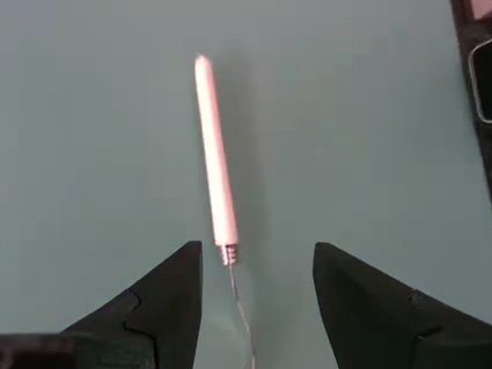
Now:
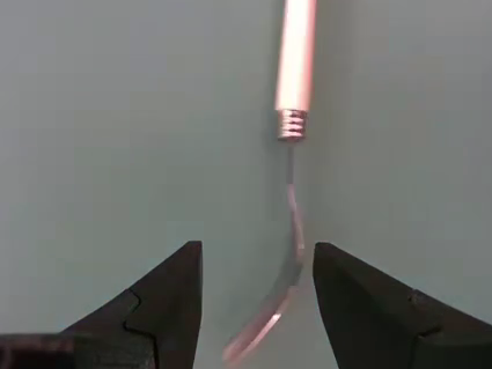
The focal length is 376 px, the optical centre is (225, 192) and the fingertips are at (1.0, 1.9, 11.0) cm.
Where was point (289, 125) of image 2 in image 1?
[227, 255]
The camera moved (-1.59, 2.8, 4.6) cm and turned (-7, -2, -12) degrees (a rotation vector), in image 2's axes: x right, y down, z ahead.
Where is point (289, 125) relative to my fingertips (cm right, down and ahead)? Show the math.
Match in image 1: (227, 255)
Lens distortion: small
With the camera's turn undone = (227, 255) rotated by (7, 2, 12) degrees = (232, 209)
Disparity in y = 209 - 125 = 84 px
Pixels from centre = 209 - 192 = 17 px
Depth = (focal length × move down - pixels from centre × move ahead) / disparity = (376 × 2.8 - 17 × 4.6) / 84 = (1052.8 - 78.2) / 84 = 974.6 / 84 = 11.6 cm
Right of the camera = (x - centre x) × depth / focal length = (289 - 225) × 11.6 / 376 = 2.0 cm
Down from the camera = (y - centre y) × depth / focal length = (125 - 192) × 11.6 / 376 = -2.1 cm
Offset = (right, down, depth) - fingertips = (2.0, -2.1, 11.6) - (1.0, 1.9, 11.0) = (1.0, -4.0, 0.6) cm
Between the fingers? no
